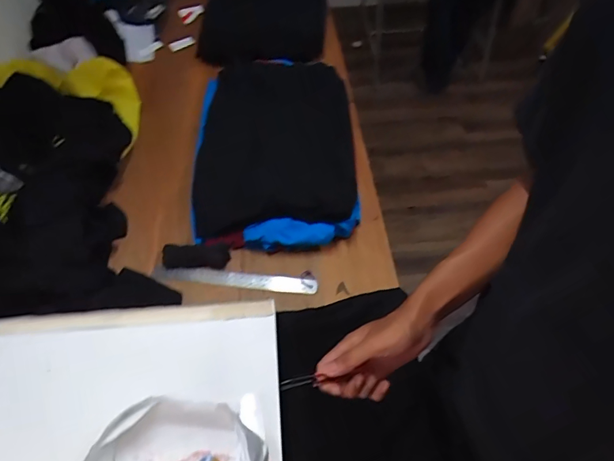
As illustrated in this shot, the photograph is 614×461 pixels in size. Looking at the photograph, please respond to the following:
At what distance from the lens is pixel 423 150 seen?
212.0 centimetres

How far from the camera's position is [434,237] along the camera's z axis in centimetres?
179.8

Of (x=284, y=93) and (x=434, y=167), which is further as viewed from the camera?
(x=434, y=167)

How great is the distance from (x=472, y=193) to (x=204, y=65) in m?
1.357

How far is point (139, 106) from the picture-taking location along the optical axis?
1.069 meters

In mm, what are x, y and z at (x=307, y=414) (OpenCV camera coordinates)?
(1, 292, 668)

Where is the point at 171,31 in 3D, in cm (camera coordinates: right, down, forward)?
(-43.6, -63.8, 134.3)

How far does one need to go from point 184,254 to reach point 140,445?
1.286 ft

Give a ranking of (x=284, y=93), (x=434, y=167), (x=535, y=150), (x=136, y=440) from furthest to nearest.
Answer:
(x=434, y=167), (x=284, y=93), (x=136, y=440), (x=535, y=150)

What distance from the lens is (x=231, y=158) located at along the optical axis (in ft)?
4.142

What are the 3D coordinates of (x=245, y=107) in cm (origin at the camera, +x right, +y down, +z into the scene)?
(-17.5, -35.1, 119.2)

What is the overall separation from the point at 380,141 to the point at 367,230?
1.344 m

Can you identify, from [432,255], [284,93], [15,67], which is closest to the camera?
[15,67]

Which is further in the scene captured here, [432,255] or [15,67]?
[432,255]

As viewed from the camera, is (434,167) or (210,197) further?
(434,167)

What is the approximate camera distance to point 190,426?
511 mm

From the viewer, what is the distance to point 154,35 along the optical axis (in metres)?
1.301

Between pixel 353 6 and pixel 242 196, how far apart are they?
180.9 centimetres

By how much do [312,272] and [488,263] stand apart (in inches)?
16.33

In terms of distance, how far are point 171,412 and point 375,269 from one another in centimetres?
50.5

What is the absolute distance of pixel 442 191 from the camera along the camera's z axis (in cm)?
197.0

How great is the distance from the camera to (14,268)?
2.388ft

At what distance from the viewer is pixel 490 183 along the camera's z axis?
6.582 feet
